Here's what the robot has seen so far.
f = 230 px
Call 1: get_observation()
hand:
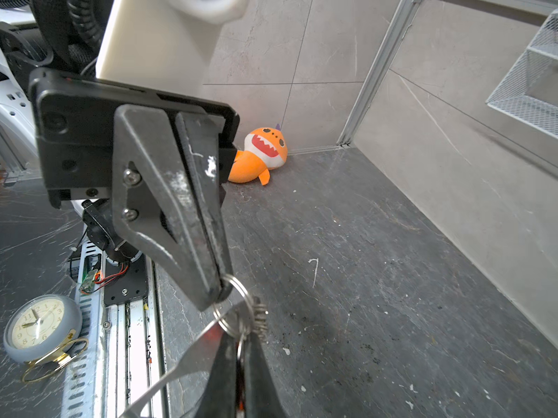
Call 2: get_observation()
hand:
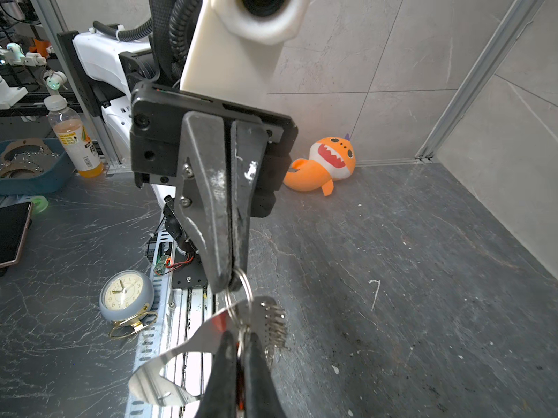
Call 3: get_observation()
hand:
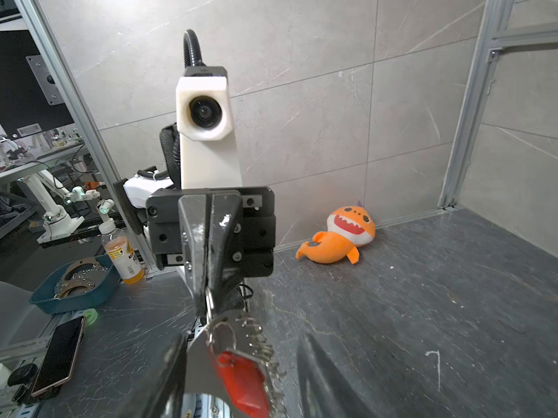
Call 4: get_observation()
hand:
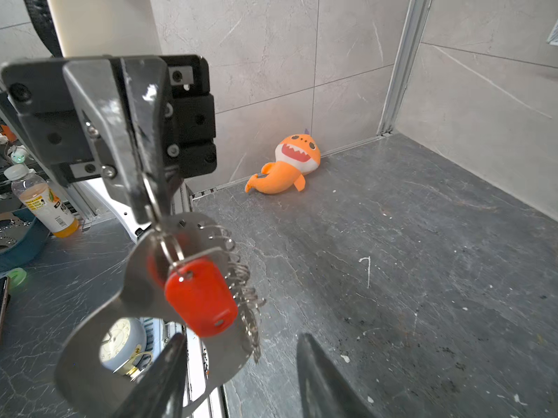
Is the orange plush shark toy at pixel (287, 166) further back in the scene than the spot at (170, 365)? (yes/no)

Yes.

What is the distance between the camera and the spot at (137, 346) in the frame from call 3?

508 millimeters.

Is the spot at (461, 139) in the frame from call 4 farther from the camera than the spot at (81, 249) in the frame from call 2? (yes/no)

Yes.

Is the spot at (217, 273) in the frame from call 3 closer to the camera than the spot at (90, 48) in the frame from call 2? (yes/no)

Yes.

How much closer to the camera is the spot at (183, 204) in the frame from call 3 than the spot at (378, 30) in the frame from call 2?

448 millimeters.

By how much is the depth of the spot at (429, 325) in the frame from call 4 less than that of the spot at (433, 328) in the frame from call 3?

94 millimeters.

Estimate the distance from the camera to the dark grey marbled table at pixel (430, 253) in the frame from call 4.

516 millimeters.

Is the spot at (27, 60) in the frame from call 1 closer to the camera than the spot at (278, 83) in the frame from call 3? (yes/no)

Yes.

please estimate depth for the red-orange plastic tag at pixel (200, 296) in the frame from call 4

83 millimeters.

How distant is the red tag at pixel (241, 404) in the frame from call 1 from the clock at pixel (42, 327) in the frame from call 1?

401 millimeters.

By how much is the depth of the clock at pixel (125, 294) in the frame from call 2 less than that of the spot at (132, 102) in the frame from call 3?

171 millimeters.

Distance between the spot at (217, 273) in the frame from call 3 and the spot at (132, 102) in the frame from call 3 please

611 millimeters.

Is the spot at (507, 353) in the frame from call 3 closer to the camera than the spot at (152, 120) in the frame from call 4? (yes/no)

No.

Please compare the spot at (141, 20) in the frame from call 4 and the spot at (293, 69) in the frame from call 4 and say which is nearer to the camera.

The spot at (141, 20) in the frame from call 4.

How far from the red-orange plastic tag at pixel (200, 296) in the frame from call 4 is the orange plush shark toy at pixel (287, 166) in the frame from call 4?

579 millimeters.

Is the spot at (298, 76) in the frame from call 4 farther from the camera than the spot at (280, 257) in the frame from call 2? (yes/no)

Yes.

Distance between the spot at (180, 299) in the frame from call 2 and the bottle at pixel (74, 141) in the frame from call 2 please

463 millimeters.

